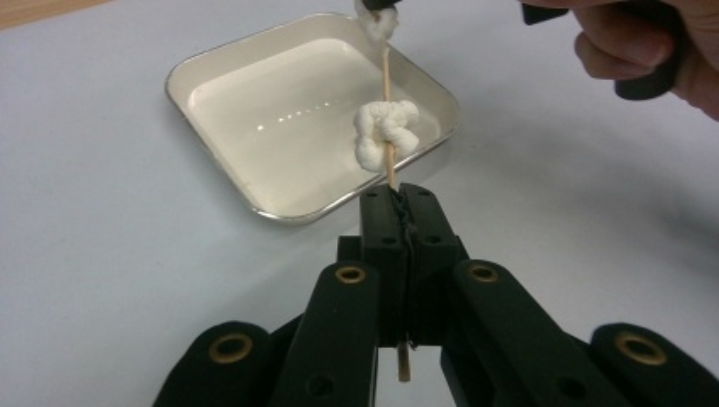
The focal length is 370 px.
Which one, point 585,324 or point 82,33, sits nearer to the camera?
point 585,324

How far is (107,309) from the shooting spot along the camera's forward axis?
17.3 centimetres

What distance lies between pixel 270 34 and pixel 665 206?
29.1 cm

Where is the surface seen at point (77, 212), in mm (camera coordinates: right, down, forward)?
(-154, 5, 200)

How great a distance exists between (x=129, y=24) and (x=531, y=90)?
322mm

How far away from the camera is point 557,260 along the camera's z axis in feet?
0.673

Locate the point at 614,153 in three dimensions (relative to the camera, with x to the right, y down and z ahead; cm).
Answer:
(17.7, -3.5, 25.3)

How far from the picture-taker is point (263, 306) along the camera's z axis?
0.589 ft

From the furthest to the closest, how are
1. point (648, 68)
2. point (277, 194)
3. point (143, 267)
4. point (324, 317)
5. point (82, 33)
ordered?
point (82, 33), point (277, 194), point (143, 267), point (648, 68), point (324, 317)

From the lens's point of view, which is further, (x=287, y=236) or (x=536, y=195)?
(x=536, y=195)

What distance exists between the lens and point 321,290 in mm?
68

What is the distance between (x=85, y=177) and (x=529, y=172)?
271mm

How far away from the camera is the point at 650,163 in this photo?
25.1cm

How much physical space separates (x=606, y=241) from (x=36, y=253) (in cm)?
31.0

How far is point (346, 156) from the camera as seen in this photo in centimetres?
23.2

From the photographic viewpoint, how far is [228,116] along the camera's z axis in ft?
0.798

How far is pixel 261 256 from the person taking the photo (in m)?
0.193
